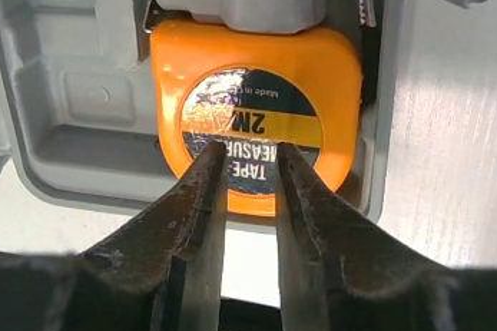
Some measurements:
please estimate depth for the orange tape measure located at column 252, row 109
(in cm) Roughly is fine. ~16 centimeters
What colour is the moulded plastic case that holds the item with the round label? The moulded plastic case is grey.
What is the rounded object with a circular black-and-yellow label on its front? A tape measure
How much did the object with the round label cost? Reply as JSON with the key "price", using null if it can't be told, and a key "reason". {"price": null, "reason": "The photo doesn't show what it cost."}
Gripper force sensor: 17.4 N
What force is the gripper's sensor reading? 17.4 N
